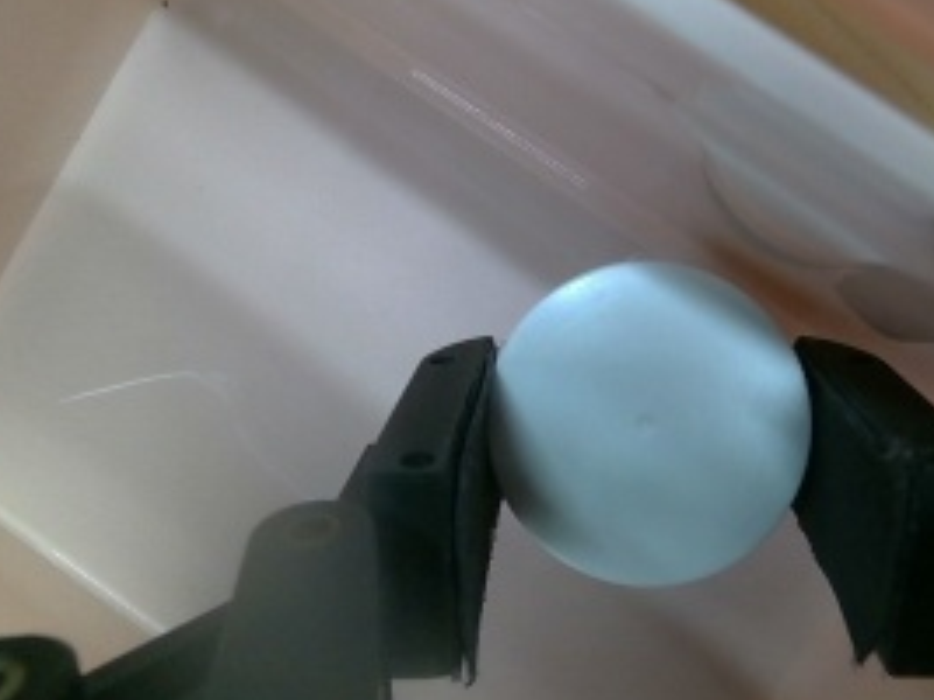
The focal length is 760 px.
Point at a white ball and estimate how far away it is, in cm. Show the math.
Pixel: (652, 393)
Edges: (650, 264), (650, 586)
Size in pixels = 586 − 264 = 322 px
Real size ≈ 3.8 cm
Depth = focal length × real size / size in pixels = 760 × 3.8 / 322 = 9.0 cm
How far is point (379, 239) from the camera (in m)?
0.169
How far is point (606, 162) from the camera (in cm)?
16.0
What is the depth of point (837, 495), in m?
0.085
